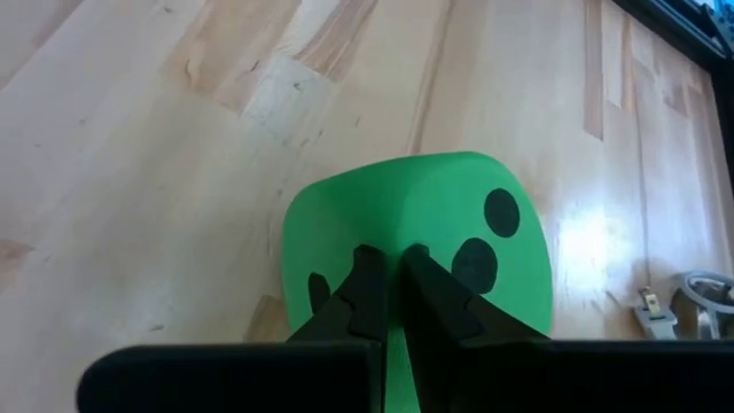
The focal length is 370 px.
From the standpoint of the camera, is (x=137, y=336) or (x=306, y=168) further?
(x=306, y=168)

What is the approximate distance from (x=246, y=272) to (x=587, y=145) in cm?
28.3

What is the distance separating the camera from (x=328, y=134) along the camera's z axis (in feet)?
0.686

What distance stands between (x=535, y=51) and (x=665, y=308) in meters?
0.227

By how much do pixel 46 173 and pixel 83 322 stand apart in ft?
0.205

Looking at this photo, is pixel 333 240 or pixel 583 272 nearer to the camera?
pixel 333 240

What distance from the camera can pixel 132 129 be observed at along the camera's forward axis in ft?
0.554

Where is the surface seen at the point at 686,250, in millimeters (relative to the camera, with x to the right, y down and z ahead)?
(274, 38, 315)

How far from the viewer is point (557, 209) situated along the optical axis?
0.266 m

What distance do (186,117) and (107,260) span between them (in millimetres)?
74

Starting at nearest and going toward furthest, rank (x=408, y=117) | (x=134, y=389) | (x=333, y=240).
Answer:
(x=134, y=389)
(x=333, y=240)
(x=408, y=117)

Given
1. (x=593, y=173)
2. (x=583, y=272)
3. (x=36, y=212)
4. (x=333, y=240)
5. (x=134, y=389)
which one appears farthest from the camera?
(x=593, y=173)

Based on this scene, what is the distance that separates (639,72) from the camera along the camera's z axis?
0.377 meters

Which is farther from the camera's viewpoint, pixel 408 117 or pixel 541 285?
pixel 408 117

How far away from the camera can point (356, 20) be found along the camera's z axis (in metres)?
0.243

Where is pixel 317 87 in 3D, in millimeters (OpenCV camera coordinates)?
(-28, -68, 216)

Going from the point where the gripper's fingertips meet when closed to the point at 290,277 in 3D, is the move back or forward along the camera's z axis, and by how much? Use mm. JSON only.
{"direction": "forward", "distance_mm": 38}

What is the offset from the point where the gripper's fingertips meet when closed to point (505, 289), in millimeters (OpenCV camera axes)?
(37, 10, 16)

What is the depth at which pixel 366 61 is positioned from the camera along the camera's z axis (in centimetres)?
23.6

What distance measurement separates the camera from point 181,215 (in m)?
0.167

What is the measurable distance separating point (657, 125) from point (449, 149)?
0.262 m

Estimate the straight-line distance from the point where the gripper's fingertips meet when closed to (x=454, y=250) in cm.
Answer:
1.9

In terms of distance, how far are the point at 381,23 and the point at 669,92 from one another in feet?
1.116

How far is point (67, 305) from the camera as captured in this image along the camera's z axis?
0.464 feet

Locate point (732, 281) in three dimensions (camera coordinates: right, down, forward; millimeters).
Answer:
(282, 58, 284)

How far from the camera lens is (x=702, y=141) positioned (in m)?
0.387

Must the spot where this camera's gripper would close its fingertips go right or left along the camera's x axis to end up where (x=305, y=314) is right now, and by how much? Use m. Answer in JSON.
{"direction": "left", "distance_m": 0.033}
